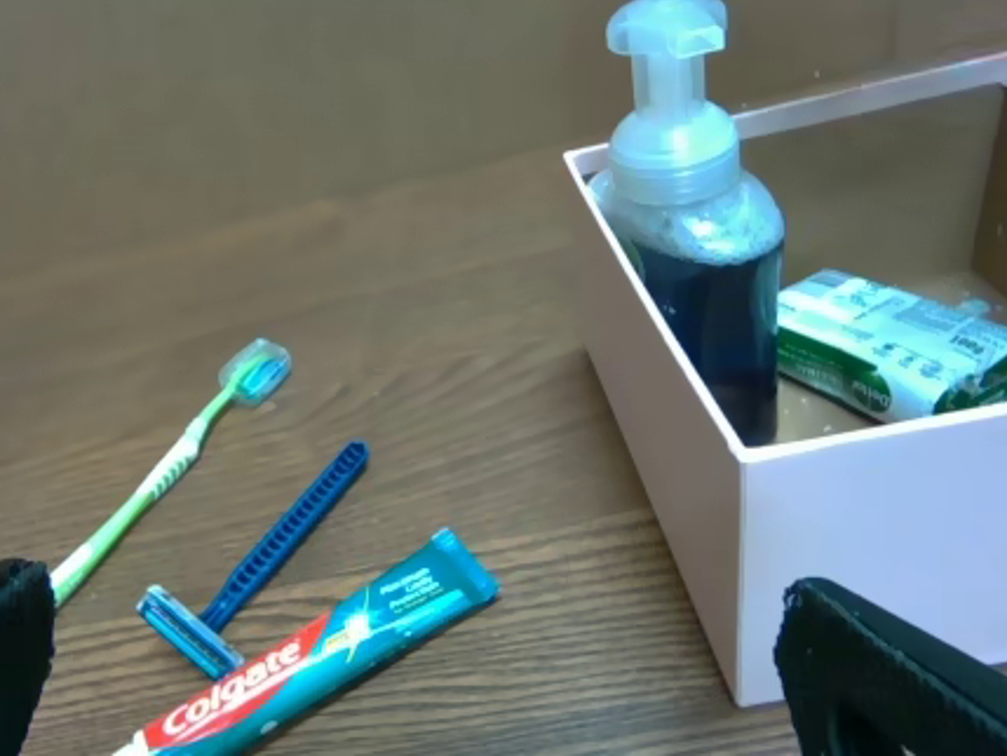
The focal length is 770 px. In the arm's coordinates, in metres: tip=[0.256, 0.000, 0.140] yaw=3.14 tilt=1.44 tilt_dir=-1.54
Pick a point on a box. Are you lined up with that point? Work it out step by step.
Box: pixel (961, 177)
Spot straight below the gripper: below the picture
Gap right in the picture ≈ 0.224 m
Gap up in the picture ≈ 0.252 m
Picture right, in the arm's axes = (cos(yaw), sin(yaw)) = (cos(3.14), sin(3.14)) = (-1.000, 0.002)
Picture up, in the arm's axes = (-sin(yaw), cos(yaw)) = (-0.002, -1.000)
Move = gap right × picture right + gap up × picture up = 0.224 × (-1.000, 0.002) + 0.252 × (-0.002, -1.000) = (-0.225, -0.252) m
New position = tip + move = (0.256, 0.000) + (-0.225, -0.252) = (0.031, -0.252) m
Length of the move = √((-0.225)² + (-0.252)²) = 0.338 m
Lined up (within 0.02 m)? 0.338 ≥ 0.02, so no
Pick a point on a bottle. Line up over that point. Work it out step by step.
Bottle: pixel (688, 207)
Spot straight below the gripper: below the picture
Gap right in the picture ≈ 0.083 m
Gap up in the picture ≈ 0.167 m
Picture right, in the arm's axes = (cos(yaw), sin(yaw)) = (cos(3.14), sin(3.14)) = (-1.000, 0.002)
Picture up, in the arm's axes = (-sin(yaw), cos(yaw)) = (-0.002, -1.000)
Move = gap right × picture right + gap up × picture up = 0.083 × (-1.000, 0.002) + 0.167 × (-0.002, -1.000) = (-0.083, -0.167) m
New position = tip + move = (0.256, 0.000) + (-0.083, -0.167) = (0.173, -0.167) m
Length of the move = √((-0.083)² + (-0.167)²) = 0.186 m
Lined up already (within 0.02 m)? 0.186 ≥ 0.02, so no
